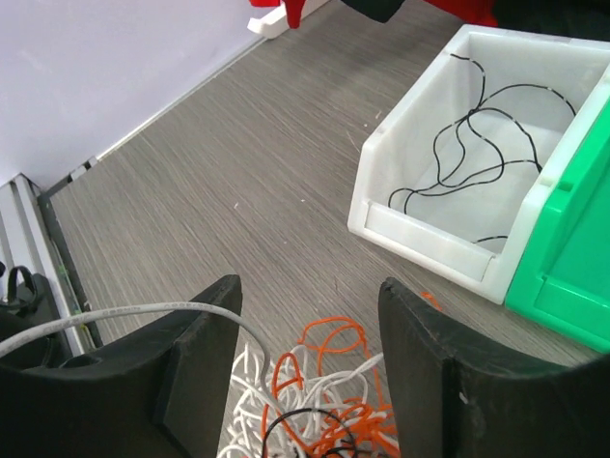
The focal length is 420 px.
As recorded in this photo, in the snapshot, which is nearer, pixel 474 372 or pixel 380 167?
pixel 474 372

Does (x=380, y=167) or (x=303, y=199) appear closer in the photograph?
(x=380, y=167)

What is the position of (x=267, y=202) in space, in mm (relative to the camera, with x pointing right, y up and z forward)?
(-35, 25, 398)

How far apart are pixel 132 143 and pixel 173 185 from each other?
12.0cm

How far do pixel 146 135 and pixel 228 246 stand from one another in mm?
239

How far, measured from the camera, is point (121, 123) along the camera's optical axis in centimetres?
61.2

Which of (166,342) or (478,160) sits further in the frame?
(478,160)

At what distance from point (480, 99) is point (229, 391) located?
315 mm

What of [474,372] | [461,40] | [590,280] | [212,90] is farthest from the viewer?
[212,90]

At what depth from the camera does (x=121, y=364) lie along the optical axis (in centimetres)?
7.1

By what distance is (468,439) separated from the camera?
6.2 cm

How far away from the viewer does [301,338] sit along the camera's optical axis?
12.15 inches

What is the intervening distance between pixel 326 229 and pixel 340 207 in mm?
25

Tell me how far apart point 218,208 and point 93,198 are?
0.182m

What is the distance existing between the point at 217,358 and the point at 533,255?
191 millimetres

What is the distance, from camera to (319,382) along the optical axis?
0.285m

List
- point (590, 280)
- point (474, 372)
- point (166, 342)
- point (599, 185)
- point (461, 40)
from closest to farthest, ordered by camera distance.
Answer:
point (474, 372) < point (166, 342) < point (590, 280) < point (599, 185) < point (461, 40)

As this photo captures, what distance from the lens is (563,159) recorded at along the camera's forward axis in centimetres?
23.1

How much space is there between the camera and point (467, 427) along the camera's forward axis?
2.44 inches

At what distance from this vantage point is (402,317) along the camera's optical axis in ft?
0.346

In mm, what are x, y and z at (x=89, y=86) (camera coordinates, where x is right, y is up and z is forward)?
(-288, 190, 563)

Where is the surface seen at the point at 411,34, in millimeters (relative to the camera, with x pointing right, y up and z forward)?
(122, 222, 474)

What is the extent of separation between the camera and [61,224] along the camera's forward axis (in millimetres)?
487
